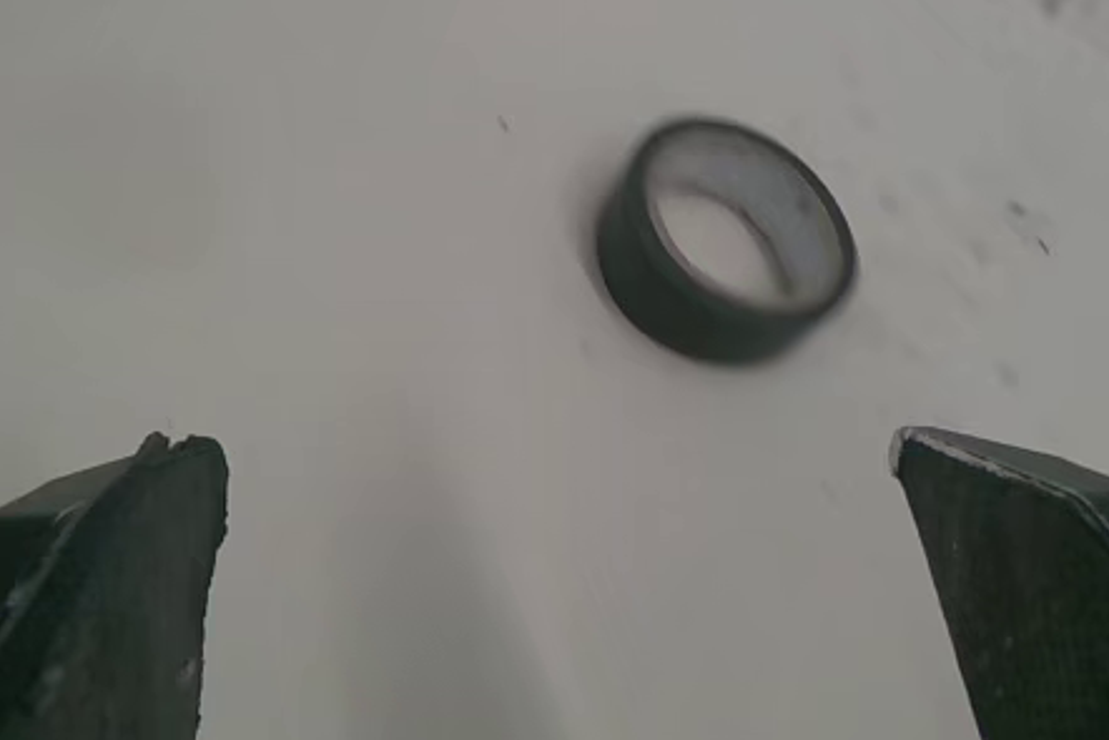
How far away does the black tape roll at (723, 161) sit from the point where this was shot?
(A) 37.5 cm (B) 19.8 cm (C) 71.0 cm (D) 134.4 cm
B
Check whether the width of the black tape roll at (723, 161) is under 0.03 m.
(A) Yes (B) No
B
